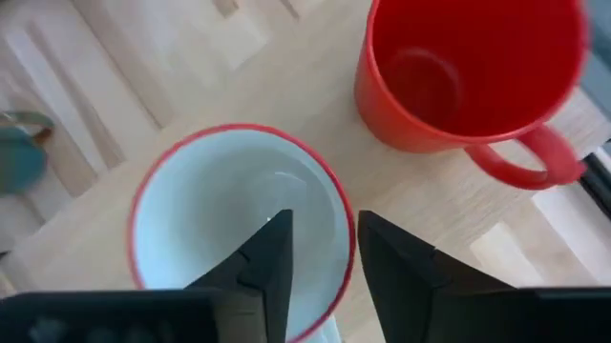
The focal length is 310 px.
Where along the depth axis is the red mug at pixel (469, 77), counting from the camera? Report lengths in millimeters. 195 millimeters
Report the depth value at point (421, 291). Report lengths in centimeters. 6.5 centimeters
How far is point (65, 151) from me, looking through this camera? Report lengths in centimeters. 37.0 centimeters
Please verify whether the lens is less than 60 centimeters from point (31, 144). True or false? true
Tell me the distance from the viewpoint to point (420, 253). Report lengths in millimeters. 73 millimeters
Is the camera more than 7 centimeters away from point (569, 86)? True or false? true
